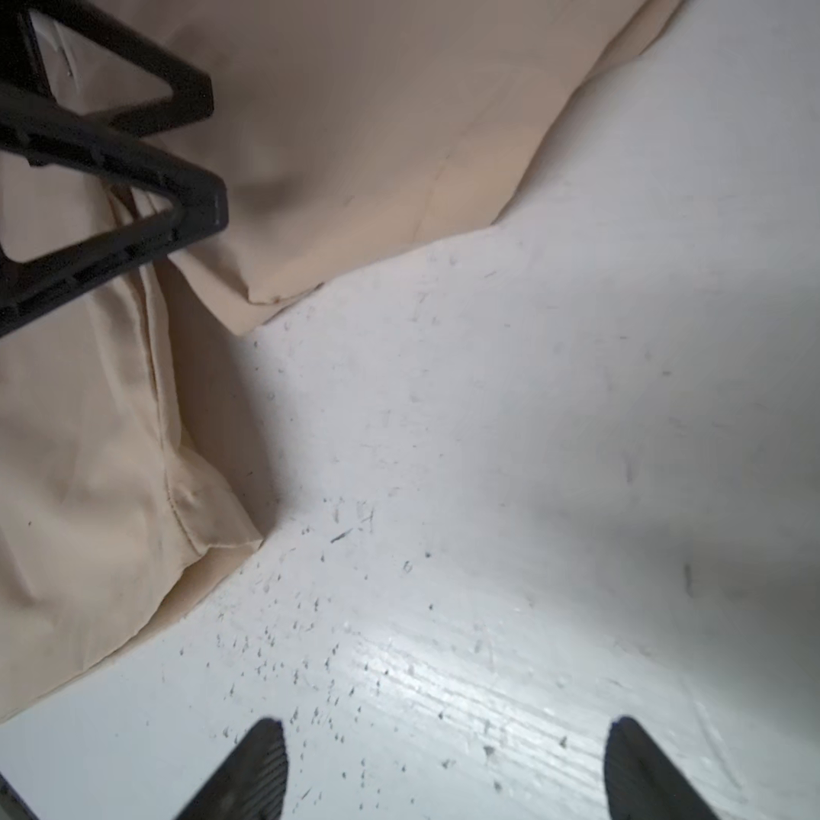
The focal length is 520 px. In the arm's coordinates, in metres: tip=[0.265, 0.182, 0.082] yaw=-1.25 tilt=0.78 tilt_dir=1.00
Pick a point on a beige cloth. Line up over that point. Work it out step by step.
Beige cloth: pixel (385, 106)
Where the gripper would land: (563, 653)
Error right in the picture ≈ -0.059 m
Error up in the picture ≈ 0.181 m
Picture right, in the arm's axes = (cos(yaw), sin(yaw)) = (cos(-1.25), sin(-1.25)) = (0.315, -0.949)
Picture up, in the arm's axes = (-sin(yaw), cos(yaw)) = (0.949, 0.315)
Move = error right × picture right + error up × picture up = -0.059 × (0.315, -0.949) + 0.181 × (0.949, 0.315) = (0.153, 0.113) m
Goal = tip + move = (0.265, 0.182) + (0.153, 0.113) = (0.418, 0.295) m
Distance to move = √(0.153² + 0.113²) = 0.190 m
Already lined up (within 0.02 m)? 0.190 ≥ 0.02, so no
